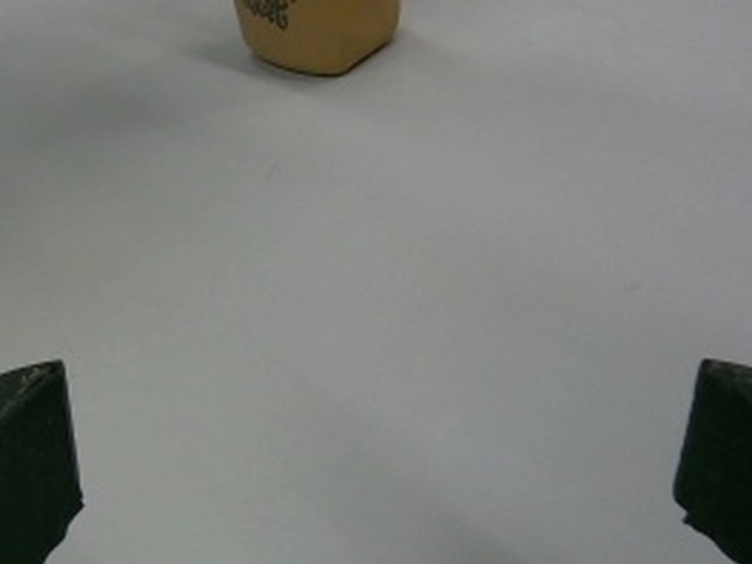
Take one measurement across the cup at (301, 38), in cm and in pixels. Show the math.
Actual span: about 7.5 cm
Endpoints: (243, 38), (391, 38)
Apparent span = 391 - 243 = 148 px
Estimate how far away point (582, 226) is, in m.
0.21
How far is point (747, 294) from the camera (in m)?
0.18
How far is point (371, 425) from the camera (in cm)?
17.3
